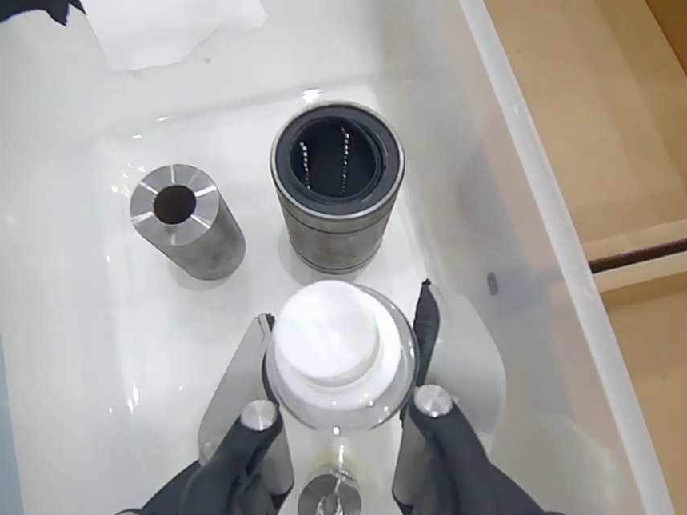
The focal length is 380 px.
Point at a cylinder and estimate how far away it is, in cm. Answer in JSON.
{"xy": [178, 208], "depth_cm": 16.6}
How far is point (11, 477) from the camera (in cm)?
17.4
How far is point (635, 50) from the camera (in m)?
0.247
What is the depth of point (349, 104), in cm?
14.9
